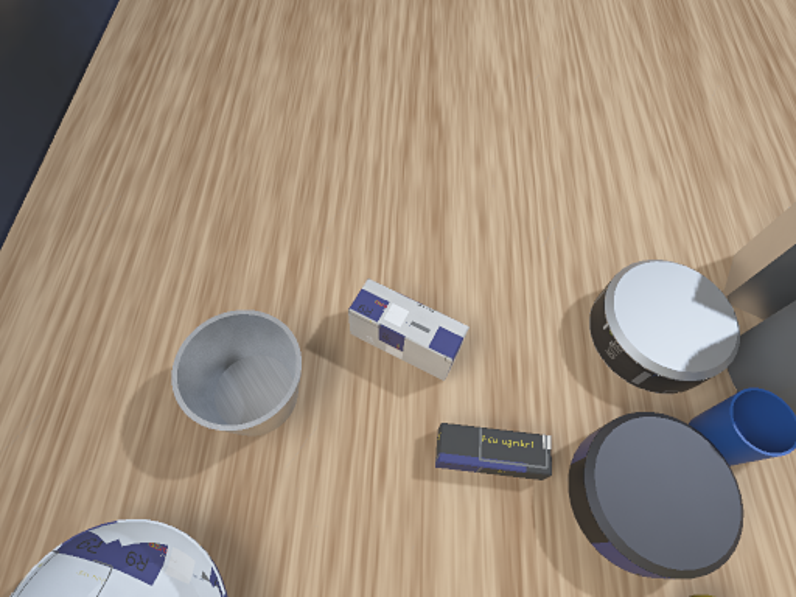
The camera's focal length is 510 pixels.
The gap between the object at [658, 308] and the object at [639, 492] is 23 mm.
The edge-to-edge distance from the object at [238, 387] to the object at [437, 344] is 38 mm.
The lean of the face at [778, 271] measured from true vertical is 0°.
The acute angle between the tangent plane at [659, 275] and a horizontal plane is 0°.
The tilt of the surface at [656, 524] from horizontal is 0°.
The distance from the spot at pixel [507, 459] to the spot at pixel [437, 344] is 76 mm.
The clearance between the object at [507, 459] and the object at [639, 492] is 14 mm.
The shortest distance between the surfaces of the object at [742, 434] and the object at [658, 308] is 14 mm.
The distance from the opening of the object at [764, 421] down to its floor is 39 mm.
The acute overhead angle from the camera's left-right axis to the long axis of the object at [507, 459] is 6°.
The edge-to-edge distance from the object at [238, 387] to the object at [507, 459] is 85 mm.
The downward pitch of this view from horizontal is 62°.
